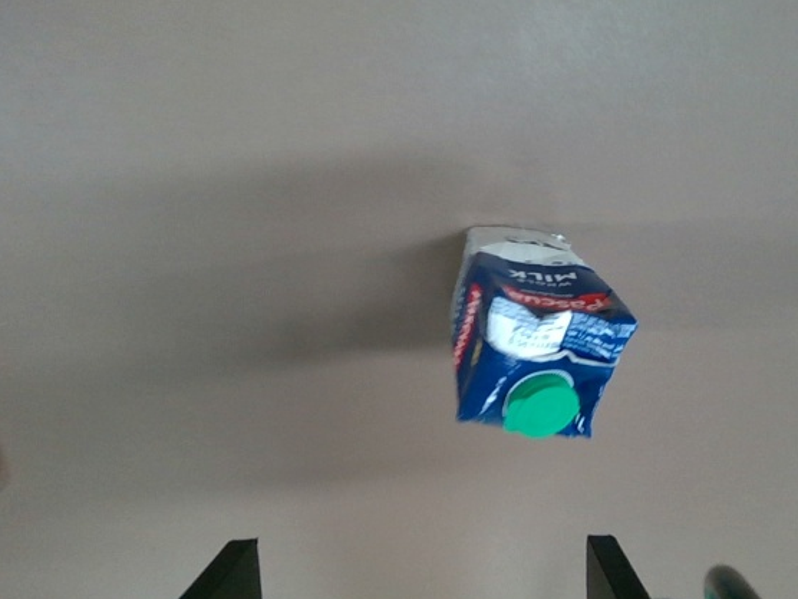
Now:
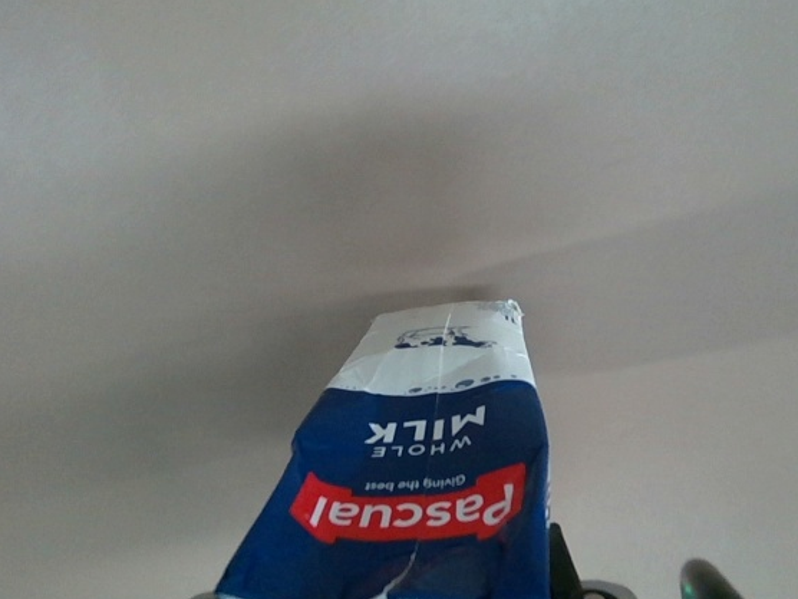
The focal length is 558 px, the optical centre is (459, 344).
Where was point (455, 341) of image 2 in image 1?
moved
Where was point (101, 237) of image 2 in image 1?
[206, 228]
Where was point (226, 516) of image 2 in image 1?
[247, 467]
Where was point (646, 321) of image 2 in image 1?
hidden
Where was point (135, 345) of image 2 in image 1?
[210, 314]
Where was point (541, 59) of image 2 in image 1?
[552, 152]
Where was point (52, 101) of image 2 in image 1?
[198, 126]
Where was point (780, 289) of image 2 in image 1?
[701, 336]
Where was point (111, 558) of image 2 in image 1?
[139, 493]
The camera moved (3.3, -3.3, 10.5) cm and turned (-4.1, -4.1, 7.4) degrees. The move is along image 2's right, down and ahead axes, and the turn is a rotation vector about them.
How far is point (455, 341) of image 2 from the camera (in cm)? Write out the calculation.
Same point in image 1: it moved, so can't triangulate
Depth by eye: about 20.7 cm
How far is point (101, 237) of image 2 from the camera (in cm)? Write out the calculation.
Same point in image 1: (206, 228)
Lens distortion: small
Corrected for the turn = (206, 228) rotated by (4.1, 4.1, -7.4) degrees = (234, 221)
Parallax in x = 234 - 101 = 133 px
Pixels from centre = 234 - 459 = -225 px
Depth = (focal length * move right - pixels from centre * move ahead) / parallax = (558 * 3.3 - (-225) * 10.5) / 133 = (1841.4 - (-2362.5)) / 133 = 4203.9 / 133 = 31.6 cm
